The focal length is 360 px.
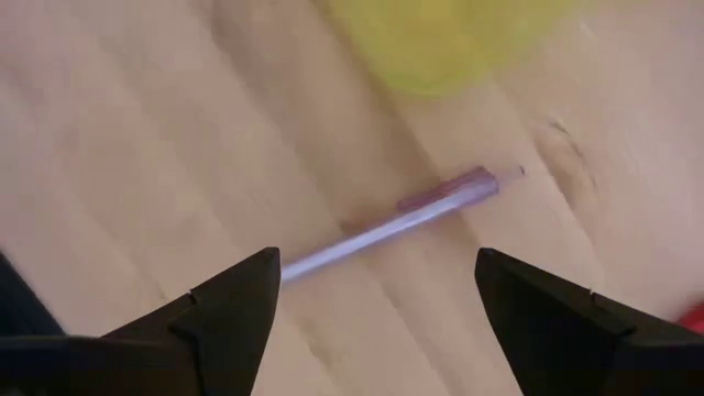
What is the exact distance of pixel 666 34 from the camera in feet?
0.47

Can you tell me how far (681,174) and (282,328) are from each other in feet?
0.61

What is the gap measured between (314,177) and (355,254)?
1.54 inches

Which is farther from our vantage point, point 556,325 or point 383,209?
point 383,209

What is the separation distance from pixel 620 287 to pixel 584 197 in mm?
45

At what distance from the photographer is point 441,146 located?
152mm

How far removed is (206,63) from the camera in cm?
15.2

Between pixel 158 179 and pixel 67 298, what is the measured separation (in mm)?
75

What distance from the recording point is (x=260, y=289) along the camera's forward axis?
8.8 cm

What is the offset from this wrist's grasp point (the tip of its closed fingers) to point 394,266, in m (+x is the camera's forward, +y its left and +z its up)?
(0.051, -0.010, -0.011)

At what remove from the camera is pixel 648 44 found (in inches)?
5.66

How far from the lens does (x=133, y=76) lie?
154mm

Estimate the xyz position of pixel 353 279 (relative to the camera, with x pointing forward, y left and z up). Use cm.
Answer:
(16.2, -0.2, -3.6)

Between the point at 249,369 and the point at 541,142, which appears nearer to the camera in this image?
the point at 249,369

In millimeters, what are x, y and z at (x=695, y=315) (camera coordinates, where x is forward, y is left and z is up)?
(156, -153, -51)

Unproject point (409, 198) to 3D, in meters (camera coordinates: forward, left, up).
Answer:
(0.156, -0.027, 0.001)

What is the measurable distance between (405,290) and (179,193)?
0.364 feet

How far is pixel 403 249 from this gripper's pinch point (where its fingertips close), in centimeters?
5.2

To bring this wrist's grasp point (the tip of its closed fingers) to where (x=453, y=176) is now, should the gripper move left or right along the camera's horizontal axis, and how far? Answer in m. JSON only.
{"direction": "right", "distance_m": 0.035}

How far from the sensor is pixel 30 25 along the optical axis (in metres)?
0.15

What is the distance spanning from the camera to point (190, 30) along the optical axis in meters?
0.15

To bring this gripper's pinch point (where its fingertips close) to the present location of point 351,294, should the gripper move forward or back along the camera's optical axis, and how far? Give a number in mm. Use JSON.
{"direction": "forward", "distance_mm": 53}

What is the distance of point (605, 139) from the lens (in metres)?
0.15

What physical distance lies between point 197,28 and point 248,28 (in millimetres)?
22
